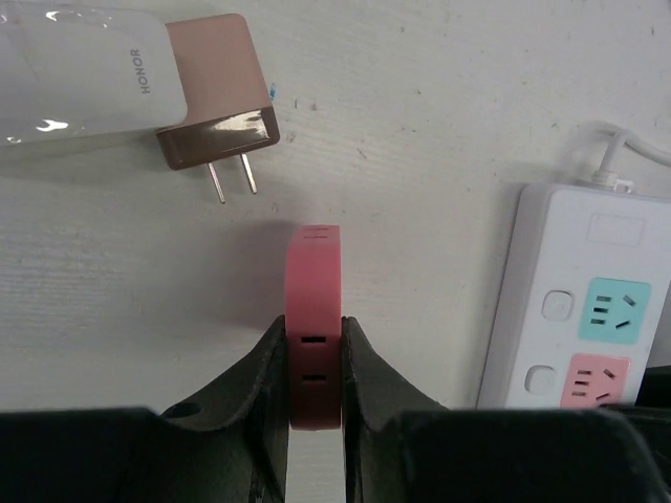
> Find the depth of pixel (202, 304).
Around 6.8 inches
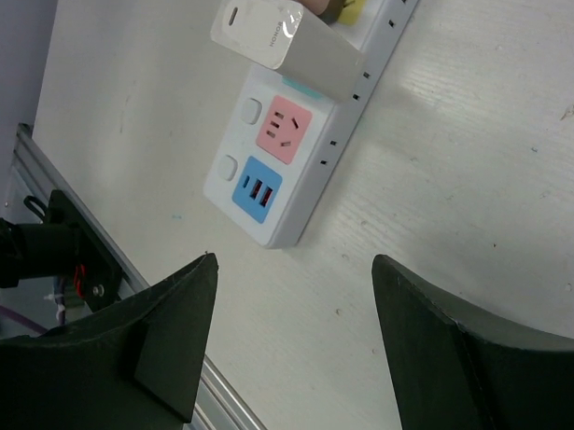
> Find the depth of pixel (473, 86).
Around 7.2 inches
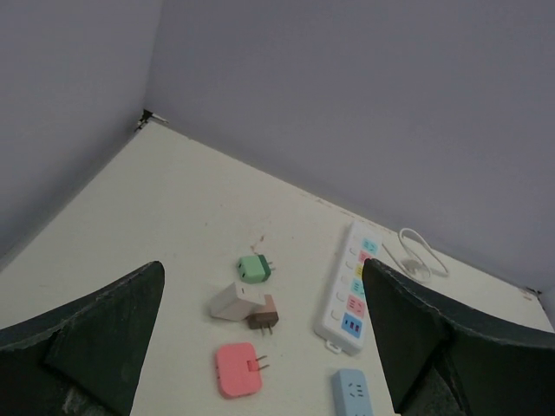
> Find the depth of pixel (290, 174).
Around 32.4 inches
